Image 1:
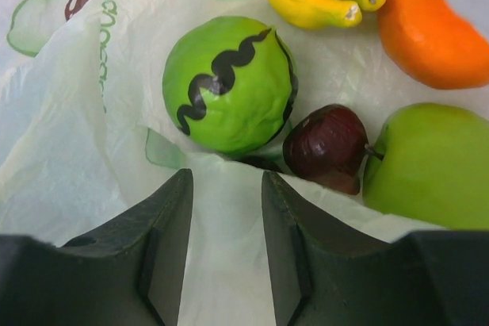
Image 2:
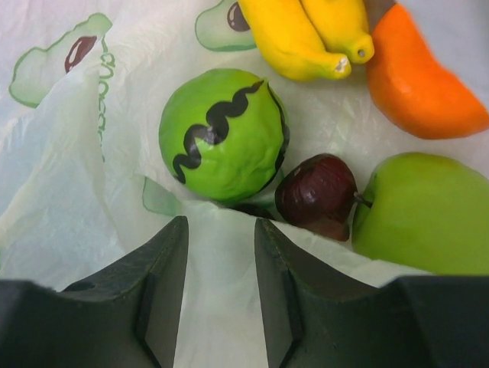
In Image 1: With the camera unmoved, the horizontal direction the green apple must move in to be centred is left.
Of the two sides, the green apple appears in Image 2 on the right.
